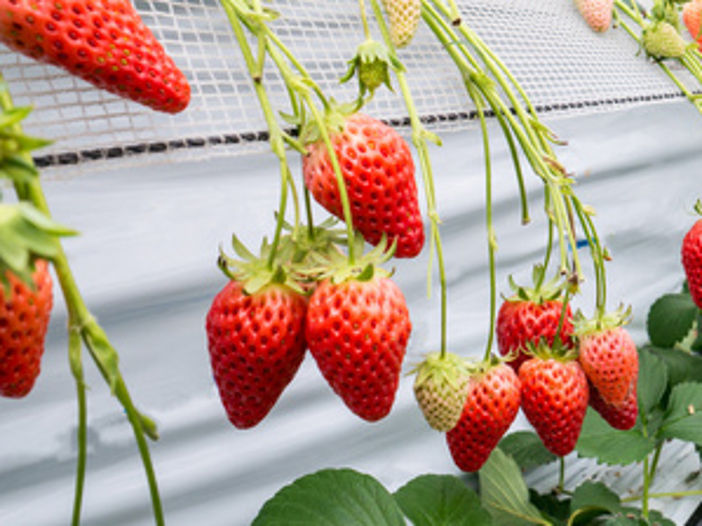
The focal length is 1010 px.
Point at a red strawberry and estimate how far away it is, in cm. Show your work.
Position in the image: (360, 339)
Edges: (353, 278), (369, 419)
Size in pixels = √((369 - 353)² + (419 - 278)²) = 142 px
Real size ≈ 4.0 cm
Distance from the camera = focal length · real size / size in pixels = 1010 · 4.0 / 142 = 28.5 cm
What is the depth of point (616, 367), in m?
0.38
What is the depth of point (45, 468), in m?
0.35
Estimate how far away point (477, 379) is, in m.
0.37
